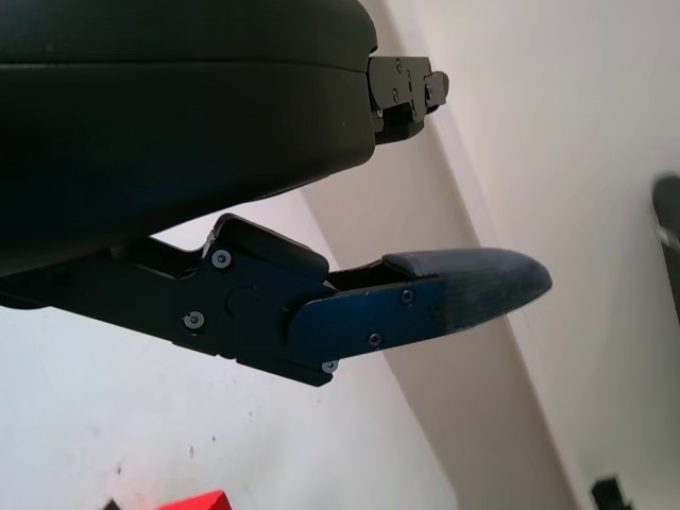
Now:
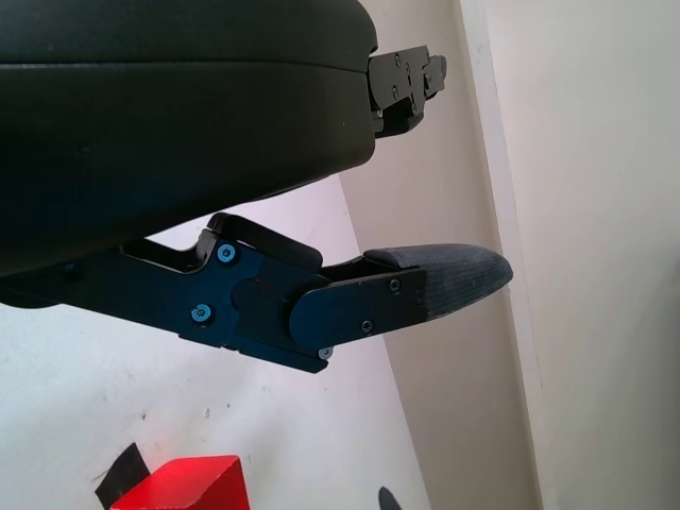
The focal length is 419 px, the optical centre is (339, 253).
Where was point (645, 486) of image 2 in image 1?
out of view
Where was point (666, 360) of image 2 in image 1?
out of view
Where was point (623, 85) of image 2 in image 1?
out of view
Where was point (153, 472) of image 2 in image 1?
out of view
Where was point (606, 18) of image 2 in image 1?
out of view
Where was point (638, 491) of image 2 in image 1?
out of view
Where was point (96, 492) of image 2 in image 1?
out of view
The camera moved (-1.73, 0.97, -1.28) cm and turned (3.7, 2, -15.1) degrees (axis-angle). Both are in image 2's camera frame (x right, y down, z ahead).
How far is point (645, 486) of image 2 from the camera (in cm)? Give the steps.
In image 1: out of view, so can't triangulate
Estimated depth ≈ 65.2 cm
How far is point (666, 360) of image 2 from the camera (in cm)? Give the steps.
In image 1: out of view, so can't triangulate
Estimated depth ≈ 56.5 cm
